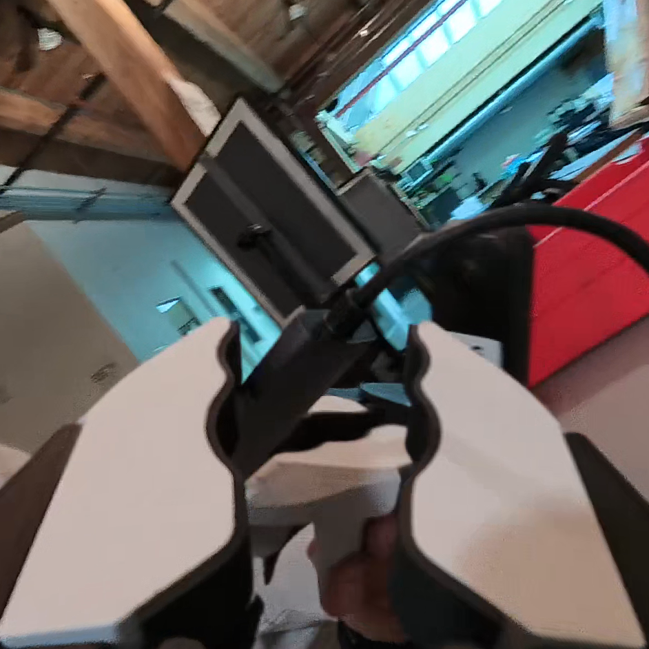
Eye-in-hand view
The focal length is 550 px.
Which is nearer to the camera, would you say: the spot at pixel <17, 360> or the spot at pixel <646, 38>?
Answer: the spot at pixel <646, 38>
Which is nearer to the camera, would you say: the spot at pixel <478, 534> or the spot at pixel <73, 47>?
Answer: the spot at pixel <478, 534>
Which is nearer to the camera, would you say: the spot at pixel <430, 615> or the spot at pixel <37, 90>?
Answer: the spot at pixel <430, 615>
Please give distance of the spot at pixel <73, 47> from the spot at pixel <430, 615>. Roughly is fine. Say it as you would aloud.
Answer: four hundred sixty-six centimetres
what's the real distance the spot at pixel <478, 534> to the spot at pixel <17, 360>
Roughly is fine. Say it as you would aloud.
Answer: four hundred ninety-six centimetres
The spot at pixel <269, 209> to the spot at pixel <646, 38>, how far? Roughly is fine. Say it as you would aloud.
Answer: seventy-five centimetres
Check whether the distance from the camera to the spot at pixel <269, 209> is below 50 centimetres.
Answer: no
